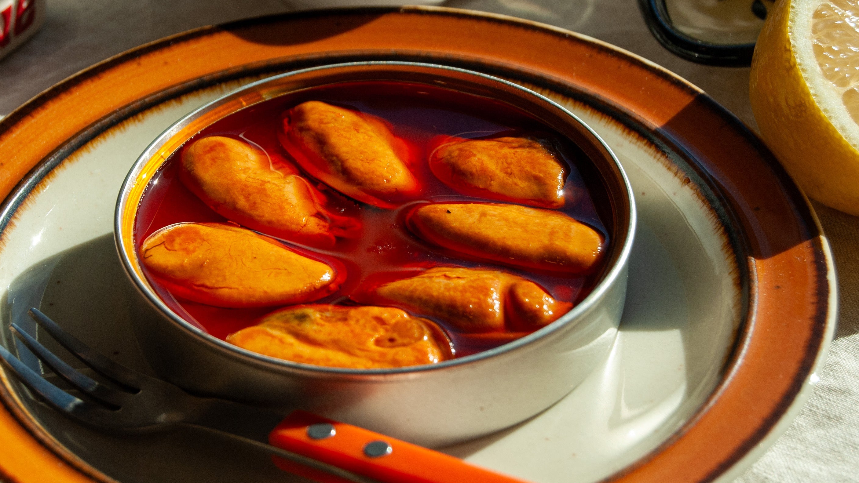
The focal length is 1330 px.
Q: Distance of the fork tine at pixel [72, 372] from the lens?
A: about 26.7 centimetres
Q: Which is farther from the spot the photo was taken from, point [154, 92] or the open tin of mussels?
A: point [154, 92]
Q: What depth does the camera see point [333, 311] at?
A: about 26.3 centimetres
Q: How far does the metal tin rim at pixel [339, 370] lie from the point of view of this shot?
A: about 23.9 centimetres
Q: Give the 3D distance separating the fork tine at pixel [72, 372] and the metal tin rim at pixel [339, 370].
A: about 6.1 centimetres
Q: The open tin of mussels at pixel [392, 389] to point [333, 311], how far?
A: about 2.8 centimetres
